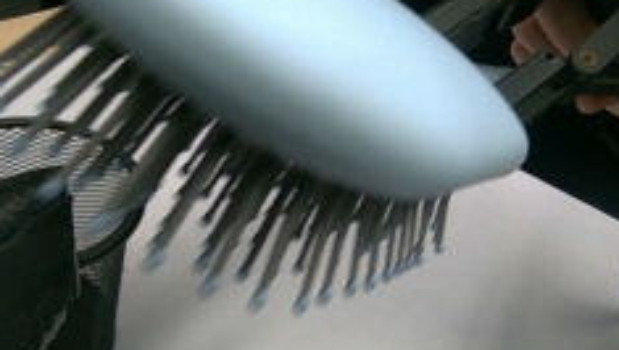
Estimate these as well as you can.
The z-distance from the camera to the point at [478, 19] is 18.2cm.
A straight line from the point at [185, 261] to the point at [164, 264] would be 1.3cm long.
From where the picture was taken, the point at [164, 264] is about 33.8cm away.
